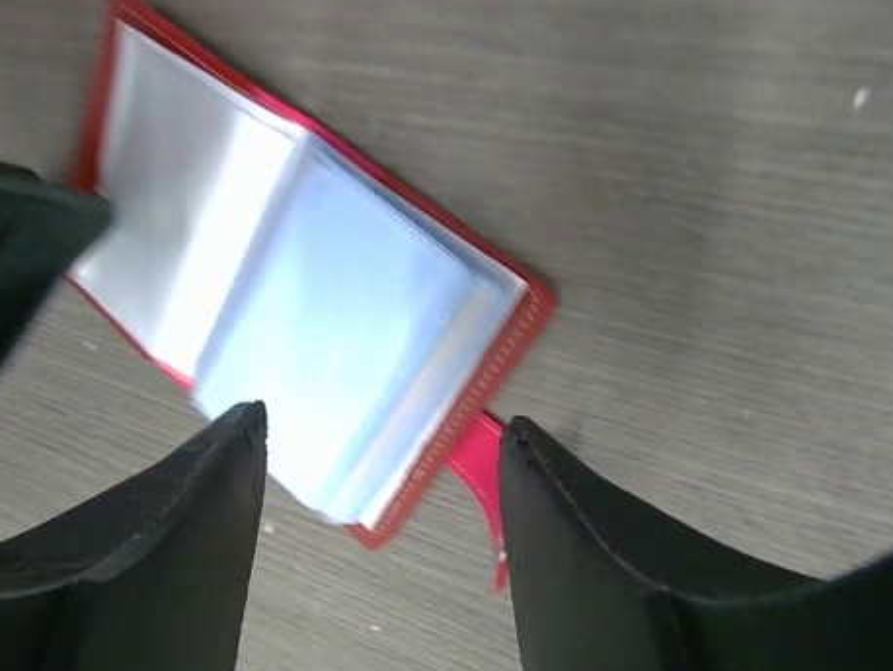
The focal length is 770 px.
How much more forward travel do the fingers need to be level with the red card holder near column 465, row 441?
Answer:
The approach-axis offset between the TCP and the red card holder near column 465, row 441 is 34mm.
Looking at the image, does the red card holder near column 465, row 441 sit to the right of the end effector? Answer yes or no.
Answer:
Yes.
